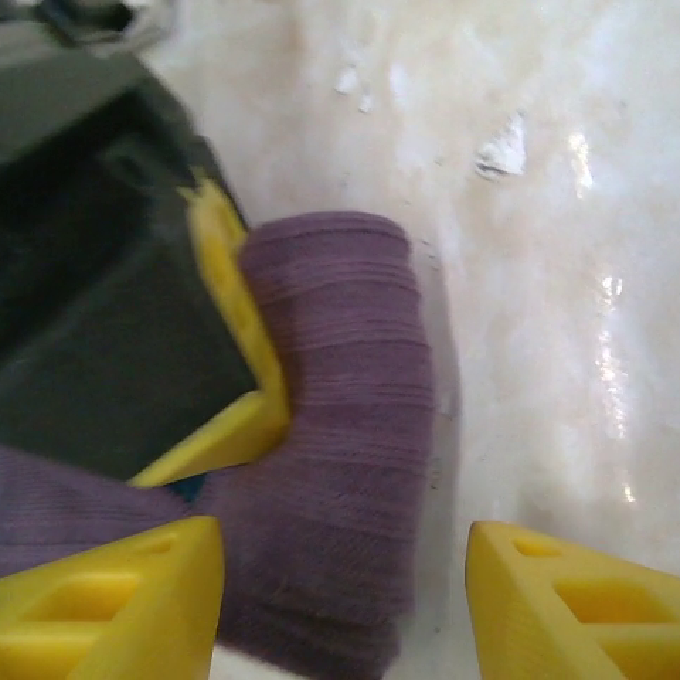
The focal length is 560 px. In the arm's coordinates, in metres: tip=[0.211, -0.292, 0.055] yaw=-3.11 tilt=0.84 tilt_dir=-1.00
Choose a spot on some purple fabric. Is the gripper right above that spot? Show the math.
Purple fabric: at (319, 517)
Where the gripper would land: (378, 541)
Gap right in the picture ≈ -0.011 m
Gap up in the picture ≈ 0.004 m
Picture right, in the arm's axes = (cos(yaw), sin(yaw)) = (cos(-3.11), sin(-3.11)) = (-1.000, -0.032)
Picture up, in the arm's axes = (-sin(yaw), cos(yaw)) = (0.032, -1.000)
Move = gap right * picture right + gap up * picture up = -0.011 * (-1.000, -0.032) + 0.004 * (0.032, -1.000) = (0.011, -0.004) m
New position = tip + move = (0.211, -0.292) + (0.011, -0.004) = (0.222, -0.296) m
Distance to move = sqrt(0.011^2 + (-0.004)^2) = 0.012 m
Lined up (within 0.02 m)? 0.012 < 0.02, so yes
